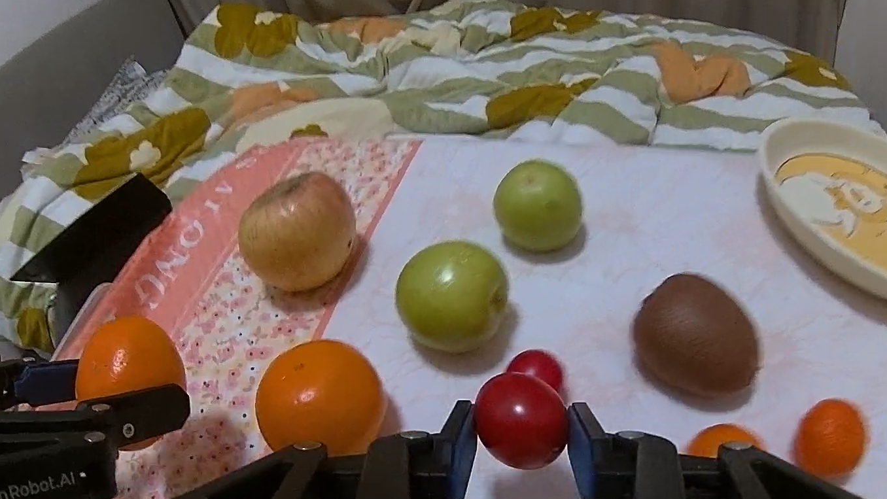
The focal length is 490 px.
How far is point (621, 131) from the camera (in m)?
0.660
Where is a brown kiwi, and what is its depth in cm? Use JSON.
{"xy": [695, 339], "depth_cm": 20.0}
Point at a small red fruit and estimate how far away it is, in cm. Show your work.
Pixel: (520, 419)
Opposite edges: (521, 373), (521, 469)
Span in pixels = 469 − 373 = 96 px
True span ≈ 2.7 cm
Distance from the camera = focal length × true span / span in pixels = 490 × 2.7 / 96 = 13.8 cm
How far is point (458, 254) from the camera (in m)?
0.221
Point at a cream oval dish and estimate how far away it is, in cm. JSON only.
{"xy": [865, 206], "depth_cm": 29.7}
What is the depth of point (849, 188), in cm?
31.1
